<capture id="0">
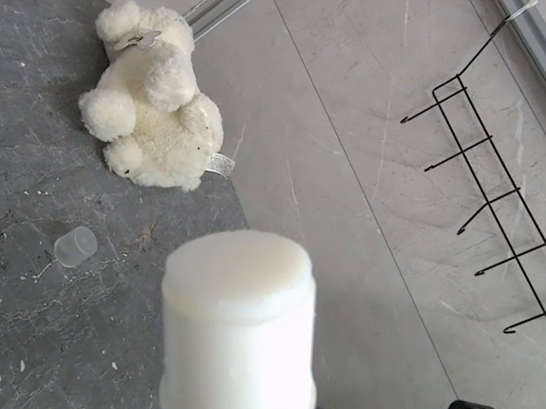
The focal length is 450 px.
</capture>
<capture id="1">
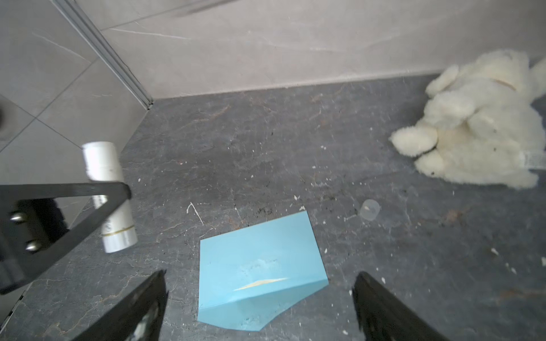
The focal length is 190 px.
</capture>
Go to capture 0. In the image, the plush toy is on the left.
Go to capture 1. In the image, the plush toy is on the right.
